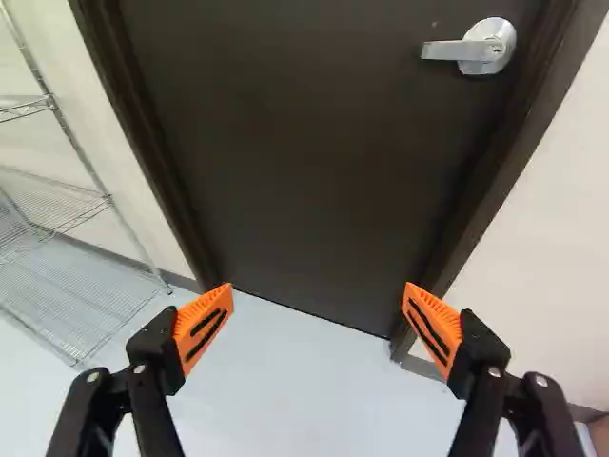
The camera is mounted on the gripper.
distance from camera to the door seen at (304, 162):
23.8 in.
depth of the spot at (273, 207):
29.1 in.
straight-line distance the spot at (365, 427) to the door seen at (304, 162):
34.6 in.
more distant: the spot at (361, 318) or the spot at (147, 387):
The spot at (361, 318).
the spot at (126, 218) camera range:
37.4 in.
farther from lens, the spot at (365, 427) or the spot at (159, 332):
The spot at (365, 427).
